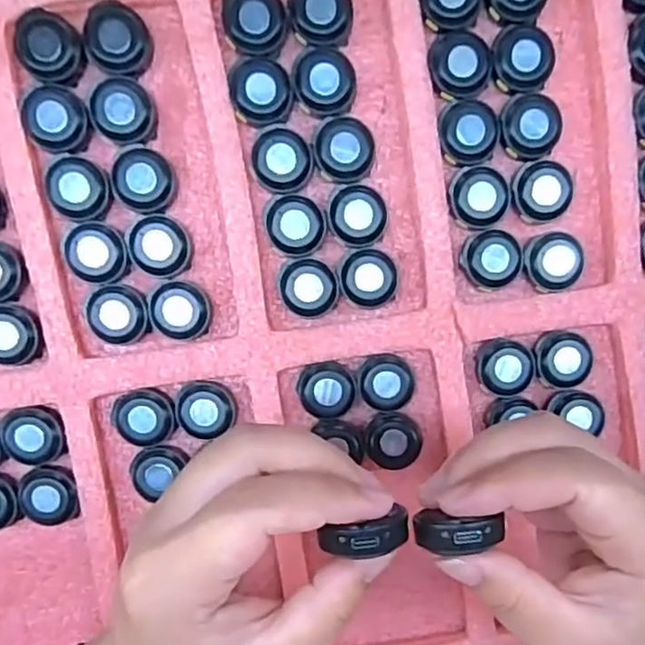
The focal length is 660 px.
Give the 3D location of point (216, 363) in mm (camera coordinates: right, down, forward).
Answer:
(-51, 24, 338)

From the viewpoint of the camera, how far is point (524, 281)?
1.116ft

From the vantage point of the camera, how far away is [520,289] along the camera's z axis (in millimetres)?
339

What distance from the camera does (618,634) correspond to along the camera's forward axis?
0.627 feet

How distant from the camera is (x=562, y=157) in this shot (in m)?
0.345

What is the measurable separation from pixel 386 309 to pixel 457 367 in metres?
0.047

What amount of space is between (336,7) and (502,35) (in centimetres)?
7.9

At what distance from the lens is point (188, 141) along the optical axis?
0.349 metres

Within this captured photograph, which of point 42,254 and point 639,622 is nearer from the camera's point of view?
point 639,622

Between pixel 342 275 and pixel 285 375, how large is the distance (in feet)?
0.195

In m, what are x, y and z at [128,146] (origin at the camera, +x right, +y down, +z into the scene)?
(-0.090, -0.079, 0.343)

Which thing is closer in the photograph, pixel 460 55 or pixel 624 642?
pixel 624 642

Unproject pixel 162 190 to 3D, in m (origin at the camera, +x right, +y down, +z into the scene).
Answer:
(-0.074, -0.058, 0.339)

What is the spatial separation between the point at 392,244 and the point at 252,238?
0.231 feet

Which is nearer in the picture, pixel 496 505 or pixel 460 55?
pixel 496 505

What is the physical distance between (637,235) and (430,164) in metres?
0.110

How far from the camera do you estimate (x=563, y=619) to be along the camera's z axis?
19.3 centimetres

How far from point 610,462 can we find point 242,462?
11.6 centimetres

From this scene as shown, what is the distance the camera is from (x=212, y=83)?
1.109 feet

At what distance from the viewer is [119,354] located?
1.146 feet

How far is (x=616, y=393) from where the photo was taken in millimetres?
335
